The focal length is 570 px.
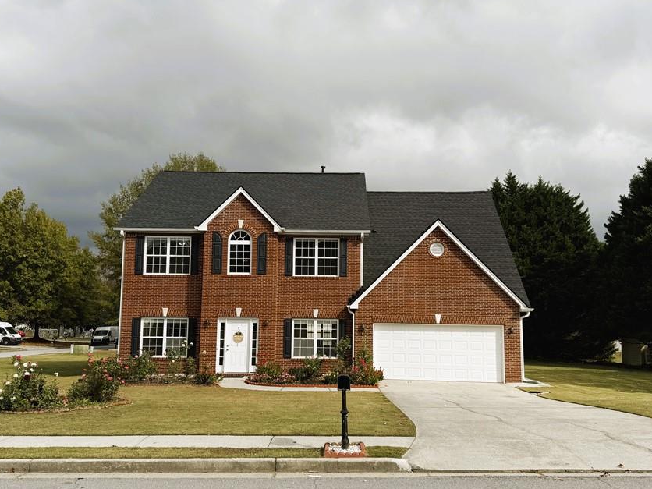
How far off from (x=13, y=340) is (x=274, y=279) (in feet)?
129

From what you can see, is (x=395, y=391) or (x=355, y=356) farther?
(x=355, y=356)

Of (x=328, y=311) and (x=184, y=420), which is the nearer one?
(x=184, y=420)

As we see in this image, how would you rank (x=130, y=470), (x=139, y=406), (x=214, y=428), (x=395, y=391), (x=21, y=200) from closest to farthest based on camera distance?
1. (x=130, y=470)
2. (x=214, y=428)
3. (x=139, y=406)
4. (x=395, y=391)
5. (x=21, y=200)

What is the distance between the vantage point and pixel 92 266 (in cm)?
5796

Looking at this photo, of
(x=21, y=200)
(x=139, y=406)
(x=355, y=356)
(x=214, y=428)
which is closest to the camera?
(x=214, y=428)

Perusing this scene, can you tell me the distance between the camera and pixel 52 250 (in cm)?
5558

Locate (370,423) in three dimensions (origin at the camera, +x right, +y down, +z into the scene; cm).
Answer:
(92, 368, 1166)

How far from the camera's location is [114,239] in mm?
49335

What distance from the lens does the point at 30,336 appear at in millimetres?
76645

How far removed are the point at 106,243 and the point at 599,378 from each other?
4005 cm

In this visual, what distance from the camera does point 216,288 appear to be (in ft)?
75.1

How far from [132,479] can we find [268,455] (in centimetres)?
197

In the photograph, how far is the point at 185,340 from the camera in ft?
75.5

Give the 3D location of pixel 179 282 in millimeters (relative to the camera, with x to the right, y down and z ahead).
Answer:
(-6034, 1581, 23480)

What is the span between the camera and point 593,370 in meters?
31.2

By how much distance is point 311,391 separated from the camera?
18.0 metres

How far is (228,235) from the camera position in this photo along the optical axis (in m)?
23.3

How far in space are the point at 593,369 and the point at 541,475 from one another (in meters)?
26.8

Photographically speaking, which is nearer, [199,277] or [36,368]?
[36,368]

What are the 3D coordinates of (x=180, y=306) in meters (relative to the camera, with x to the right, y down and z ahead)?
(-5.97, 2.57, 23.35)

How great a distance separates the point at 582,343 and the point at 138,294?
102 feet

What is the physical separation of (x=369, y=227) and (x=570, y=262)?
2281 centimetres
